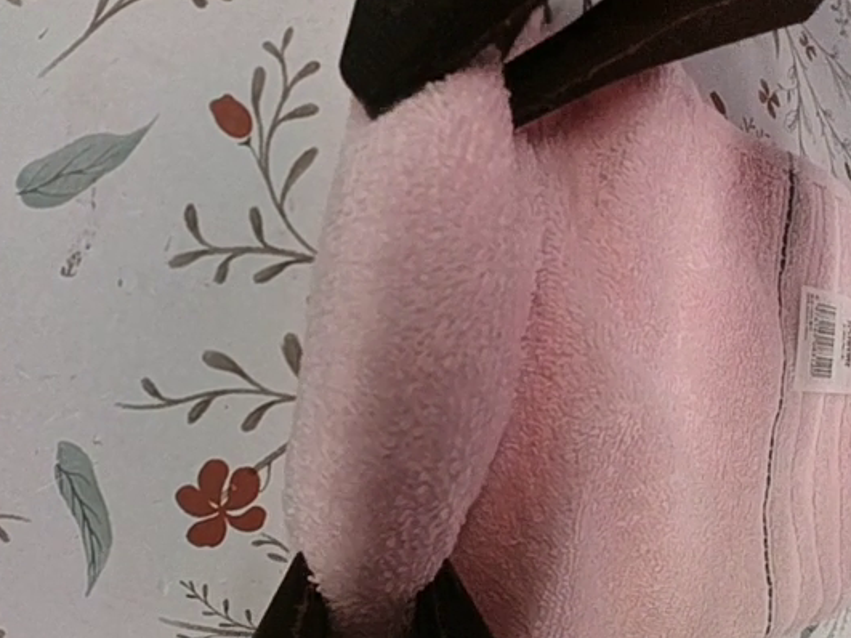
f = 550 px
Operator: Suppose you drive the end effector forward by 1.3 centimetres. Would you still come up short of the pink towel at (555,401)?
Robot: yes
Operator: Say whether the white tag at (829,316) is less than 10 centimetres from the pincer tips.
Robot: no
Operator: which way in the cam pic up or down so the jaws face the pink towel at (555,401)
Robot: up
